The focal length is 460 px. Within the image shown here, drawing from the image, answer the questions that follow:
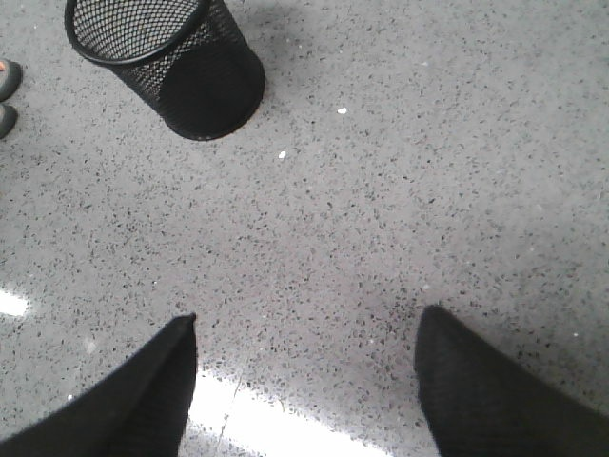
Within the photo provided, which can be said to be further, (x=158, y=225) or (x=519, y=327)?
(x=158, y=225)

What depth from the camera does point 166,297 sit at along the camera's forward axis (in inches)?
11.93

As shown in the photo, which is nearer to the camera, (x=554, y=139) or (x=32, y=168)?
(x=554, y=139)

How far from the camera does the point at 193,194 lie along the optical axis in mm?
321

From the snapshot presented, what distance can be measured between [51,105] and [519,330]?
0.375 metres

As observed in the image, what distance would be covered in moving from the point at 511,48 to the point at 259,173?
0.180 meters

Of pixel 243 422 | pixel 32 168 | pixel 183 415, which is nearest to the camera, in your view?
pixel 183 415

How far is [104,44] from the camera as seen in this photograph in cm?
29.0

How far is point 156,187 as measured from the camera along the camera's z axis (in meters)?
0.331

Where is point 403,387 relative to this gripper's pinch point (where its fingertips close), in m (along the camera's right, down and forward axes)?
(0.051, 0.060, 0.136)

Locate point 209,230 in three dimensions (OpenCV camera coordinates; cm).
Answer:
(-6.5, 0.8, 31.0)

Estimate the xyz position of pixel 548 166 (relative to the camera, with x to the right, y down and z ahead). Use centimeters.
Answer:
(13.8, -3.0, 27.1)

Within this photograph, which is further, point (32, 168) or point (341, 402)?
point (32, 168)

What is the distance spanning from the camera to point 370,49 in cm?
32.3

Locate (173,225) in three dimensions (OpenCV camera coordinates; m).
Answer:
(-0.092, 0.004, 0.318)

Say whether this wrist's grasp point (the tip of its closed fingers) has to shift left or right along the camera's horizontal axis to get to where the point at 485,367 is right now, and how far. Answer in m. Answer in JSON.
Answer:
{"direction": "right", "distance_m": 0.031}

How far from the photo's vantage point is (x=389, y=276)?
0.273 m

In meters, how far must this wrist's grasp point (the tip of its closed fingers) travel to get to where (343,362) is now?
0.157

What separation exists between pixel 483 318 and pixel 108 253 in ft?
0.805

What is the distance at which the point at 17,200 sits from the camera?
1.172 feet

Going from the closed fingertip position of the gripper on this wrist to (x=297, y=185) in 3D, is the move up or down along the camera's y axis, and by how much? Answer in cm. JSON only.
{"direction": "up", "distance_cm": 5.4}

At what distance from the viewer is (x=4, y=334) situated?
0.323m

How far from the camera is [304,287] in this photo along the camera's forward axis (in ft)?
0.930

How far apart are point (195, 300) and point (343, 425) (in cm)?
11.7

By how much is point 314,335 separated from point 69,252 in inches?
7.34

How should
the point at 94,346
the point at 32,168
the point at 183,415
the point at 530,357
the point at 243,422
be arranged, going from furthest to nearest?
the point at 32,168, the point at 94,346, the point at 243,422, the point at 530,357, the point at 183,415
